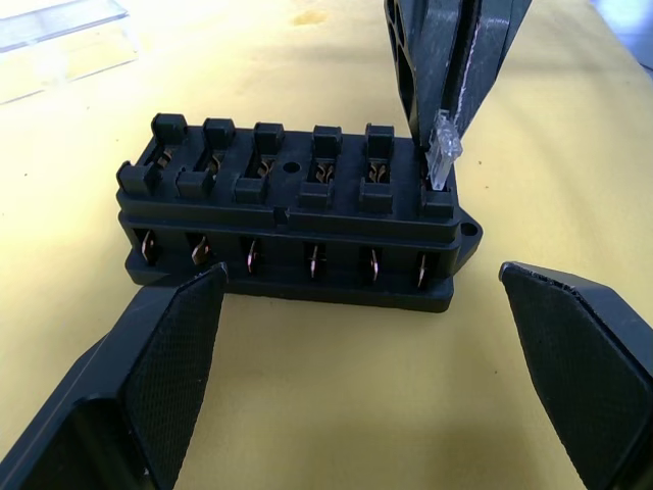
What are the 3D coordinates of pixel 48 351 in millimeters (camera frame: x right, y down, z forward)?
(-76, 30, 109)

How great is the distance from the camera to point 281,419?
97 mm

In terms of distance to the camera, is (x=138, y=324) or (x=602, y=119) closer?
(x=138, y=324)

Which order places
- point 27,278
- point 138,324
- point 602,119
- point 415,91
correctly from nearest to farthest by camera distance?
point 138,324
point 415,91
point 27,278
point 602,119

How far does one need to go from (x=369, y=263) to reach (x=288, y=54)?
0.477 ft

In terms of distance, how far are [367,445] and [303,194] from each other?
0.061 meters

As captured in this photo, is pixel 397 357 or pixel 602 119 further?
pixel 602 119

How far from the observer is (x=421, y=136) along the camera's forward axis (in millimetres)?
107

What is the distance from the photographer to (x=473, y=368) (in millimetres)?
102

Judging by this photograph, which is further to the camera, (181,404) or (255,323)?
(255,323)

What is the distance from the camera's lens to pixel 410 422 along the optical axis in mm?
95

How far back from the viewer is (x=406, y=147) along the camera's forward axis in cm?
11.6

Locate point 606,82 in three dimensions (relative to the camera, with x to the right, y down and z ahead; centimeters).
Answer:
(13.0, -7.5, 18.5)

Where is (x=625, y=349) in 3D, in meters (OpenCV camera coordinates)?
(0.046, 0.016, 0.061)

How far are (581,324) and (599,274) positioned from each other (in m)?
0.060

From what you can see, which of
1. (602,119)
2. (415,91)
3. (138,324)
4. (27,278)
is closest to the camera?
(138,324)

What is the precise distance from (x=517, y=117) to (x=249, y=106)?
115 millimetres

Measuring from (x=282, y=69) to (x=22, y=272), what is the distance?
14.0 centimetres

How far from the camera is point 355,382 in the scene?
10.2 centimetres

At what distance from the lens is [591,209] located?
13.5cm

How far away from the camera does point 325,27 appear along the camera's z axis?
0.225m

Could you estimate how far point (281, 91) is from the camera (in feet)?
0.610

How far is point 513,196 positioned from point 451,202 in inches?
2.15
